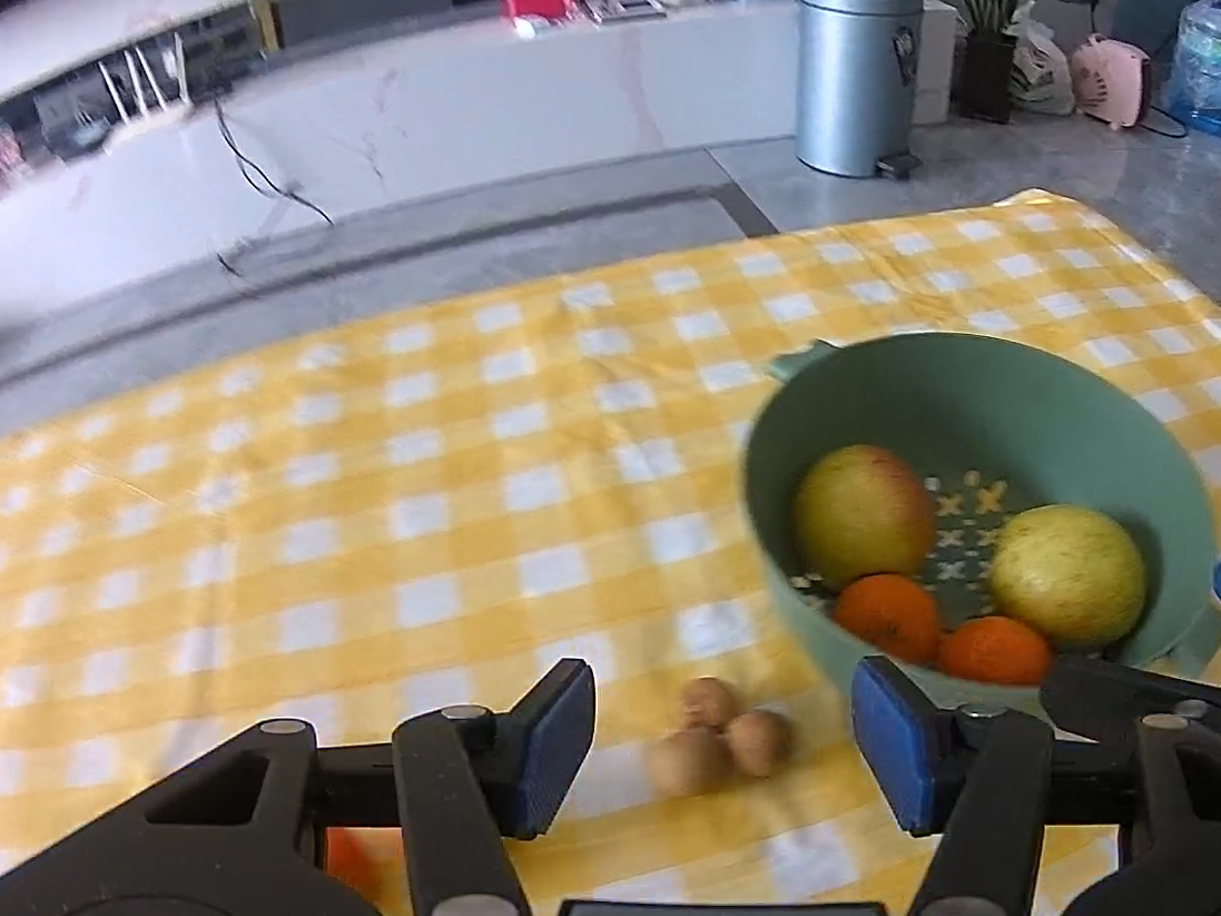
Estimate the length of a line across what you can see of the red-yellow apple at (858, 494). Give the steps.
Actual size ≈ 5.5 cm
Edge pixels: (851, 447), (872, 574)
Apparent size = √((872 − 851)² + (574 − 447)²) = 129 px
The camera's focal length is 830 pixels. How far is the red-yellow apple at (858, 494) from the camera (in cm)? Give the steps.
Distance = focal length × actual size / apparent size = 830 × 5.5 / 129 = 35.4 cm
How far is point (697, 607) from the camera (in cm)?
37.1
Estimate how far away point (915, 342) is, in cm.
38.3
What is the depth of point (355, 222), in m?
1.542
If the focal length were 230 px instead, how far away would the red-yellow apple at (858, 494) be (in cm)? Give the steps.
Distance = focal length × actual size / apparent size = 230 × 5.5 / 129 = 9.8 cm
